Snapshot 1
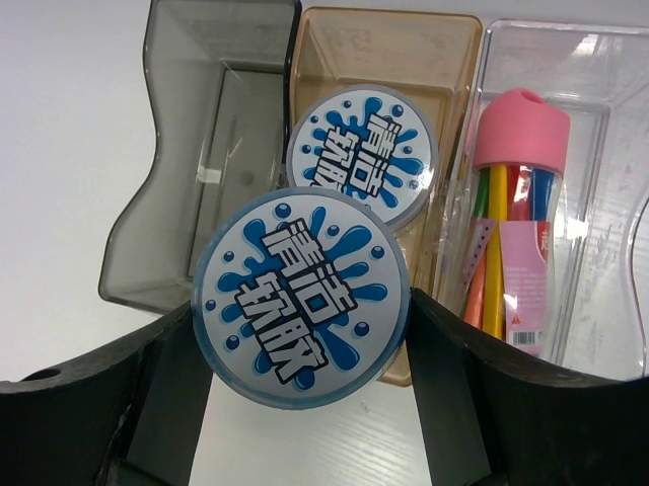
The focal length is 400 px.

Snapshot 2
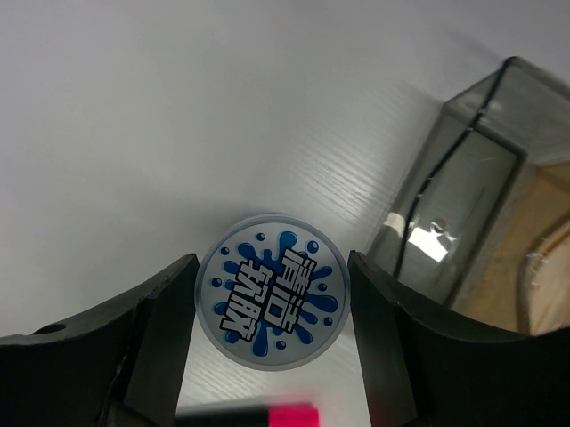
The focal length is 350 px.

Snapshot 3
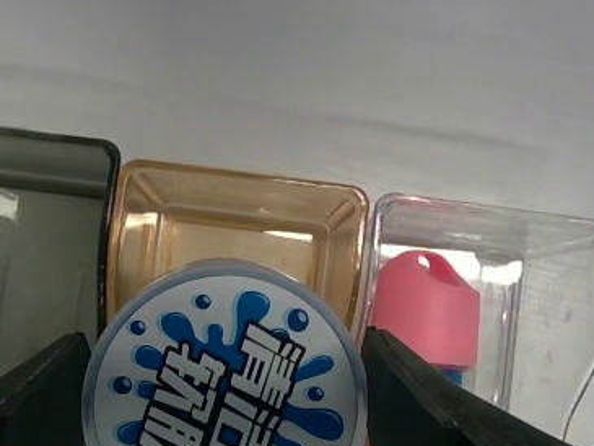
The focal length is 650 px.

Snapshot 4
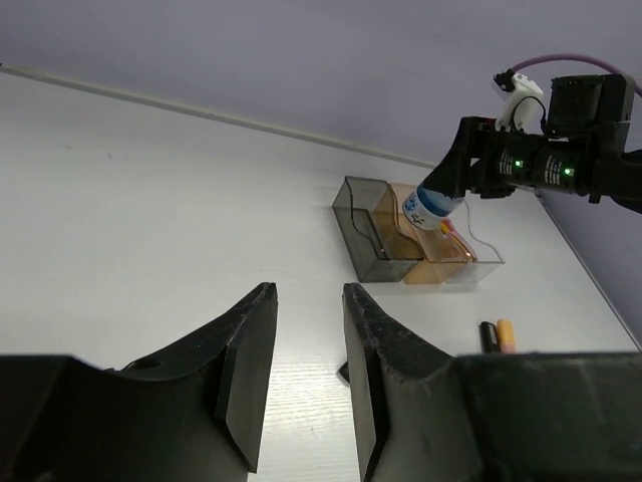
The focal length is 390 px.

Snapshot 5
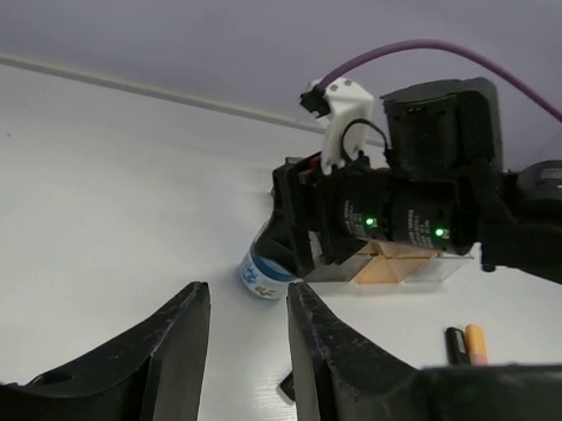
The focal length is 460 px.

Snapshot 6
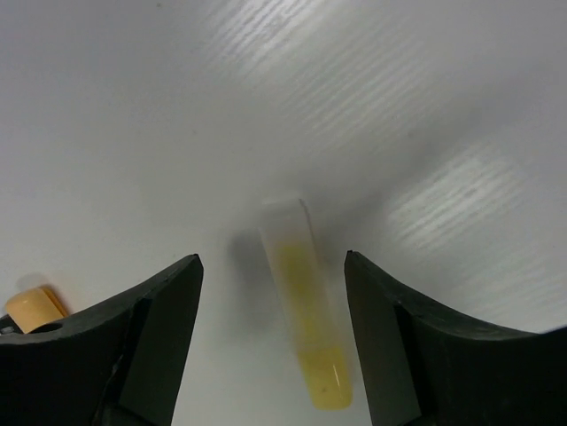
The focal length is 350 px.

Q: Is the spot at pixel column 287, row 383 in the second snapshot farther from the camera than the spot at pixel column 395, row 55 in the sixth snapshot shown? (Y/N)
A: Y
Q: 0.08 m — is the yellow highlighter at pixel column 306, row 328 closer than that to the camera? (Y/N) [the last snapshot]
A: N
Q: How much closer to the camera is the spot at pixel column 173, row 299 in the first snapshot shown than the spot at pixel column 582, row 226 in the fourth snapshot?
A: 0.704 m
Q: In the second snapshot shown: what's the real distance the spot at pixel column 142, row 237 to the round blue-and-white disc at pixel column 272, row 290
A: roughly 0.118 m
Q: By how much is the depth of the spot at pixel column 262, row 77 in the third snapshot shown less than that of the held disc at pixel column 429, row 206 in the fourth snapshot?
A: 0.276 m
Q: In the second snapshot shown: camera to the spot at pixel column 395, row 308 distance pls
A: roughly 0.087 m
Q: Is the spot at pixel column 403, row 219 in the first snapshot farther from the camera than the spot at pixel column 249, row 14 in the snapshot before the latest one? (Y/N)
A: N
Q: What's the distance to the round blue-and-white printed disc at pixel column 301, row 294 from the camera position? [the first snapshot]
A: roughly 0.112 m
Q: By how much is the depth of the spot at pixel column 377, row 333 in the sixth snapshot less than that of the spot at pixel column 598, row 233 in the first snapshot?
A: 0.115 m
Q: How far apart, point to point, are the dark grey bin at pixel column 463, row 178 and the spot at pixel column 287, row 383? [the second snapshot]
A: roughly 0.182 m
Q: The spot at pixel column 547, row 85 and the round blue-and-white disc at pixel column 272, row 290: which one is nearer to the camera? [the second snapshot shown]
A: the round blue-and-white disc at pixel column 272, row 290
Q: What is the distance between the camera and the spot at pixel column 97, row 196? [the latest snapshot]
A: roughly 0.182 m
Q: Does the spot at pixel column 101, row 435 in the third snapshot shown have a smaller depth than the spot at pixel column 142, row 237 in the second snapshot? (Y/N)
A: Y
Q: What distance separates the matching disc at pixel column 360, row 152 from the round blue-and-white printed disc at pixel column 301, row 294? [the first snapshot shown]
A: roughly 0.081 m
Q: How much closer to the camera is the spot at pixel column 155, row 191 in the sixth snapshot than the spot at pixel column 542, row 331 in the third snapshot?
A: 0.098 m
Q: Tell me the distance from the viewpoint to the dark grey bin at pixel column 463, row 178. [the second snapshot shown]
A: roughly 0.239 m
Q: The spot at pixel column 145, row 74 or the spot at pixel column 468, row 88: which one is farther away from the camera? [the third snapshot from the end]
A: the spot at pixel column 468, row 88
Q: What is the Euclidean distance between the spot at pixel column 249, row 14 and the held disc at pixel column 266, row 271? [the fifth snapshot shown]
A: roughly 0.401 m
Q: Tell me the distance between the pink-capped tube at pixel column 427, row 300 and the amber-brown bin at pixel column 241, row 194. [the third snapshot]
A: roughly 0.075 m
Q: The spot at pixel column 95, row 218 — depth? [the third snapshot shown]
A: roughly 0.264 m
